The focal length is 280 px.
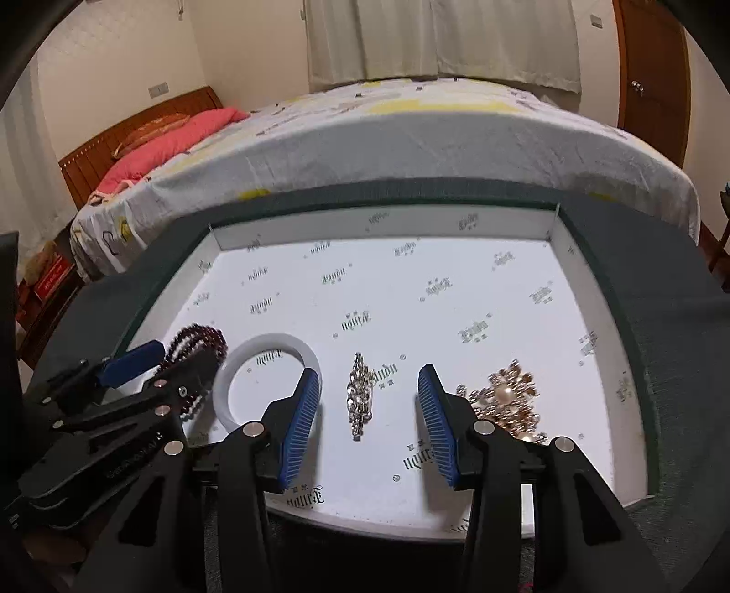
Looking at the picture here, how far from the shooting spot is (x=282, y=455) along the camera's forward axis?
0.069 meters

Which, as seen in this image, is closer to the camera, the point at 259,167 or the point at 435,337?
the point at 435,337

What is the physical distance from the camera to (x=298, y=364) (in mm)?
159

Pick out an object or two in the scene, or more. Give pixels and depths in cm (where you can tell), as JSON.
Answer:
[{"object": "tray", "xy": [379, 224], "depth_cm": 22.2}, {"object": "beads", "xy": [201, 342]}, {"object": "bangle", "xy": [269, 379]}]

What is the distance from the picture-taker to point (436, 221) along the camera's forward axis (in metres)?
0.210

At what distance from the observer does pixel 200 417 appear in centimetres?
14.1

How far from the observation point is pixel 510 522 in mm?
42

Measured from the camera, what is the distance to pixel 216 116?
105.9 cm

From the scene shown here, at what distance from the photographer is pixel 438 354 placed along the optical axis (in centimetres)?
15.0

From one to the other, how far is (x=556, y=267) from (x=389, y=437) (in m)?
0.169

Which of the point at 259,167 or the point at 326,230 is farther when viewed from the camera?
the point at 259,167

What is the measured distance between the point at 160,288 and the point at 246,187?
0.310m

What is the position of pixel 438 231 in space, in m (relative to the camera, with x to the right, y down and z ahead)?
(0.056, -0.060, 0.215)

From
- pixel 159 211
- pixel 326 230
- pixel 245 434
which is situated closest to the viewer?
pixel 245 434

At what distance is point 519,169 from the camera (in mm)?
310

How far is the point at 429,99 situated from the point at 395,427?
0.570 metres

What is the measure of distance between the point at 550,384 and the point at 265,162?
0.484 meters

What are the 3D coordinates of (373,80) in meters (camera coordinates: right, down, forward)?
(0.028, -1.333, 1.262)
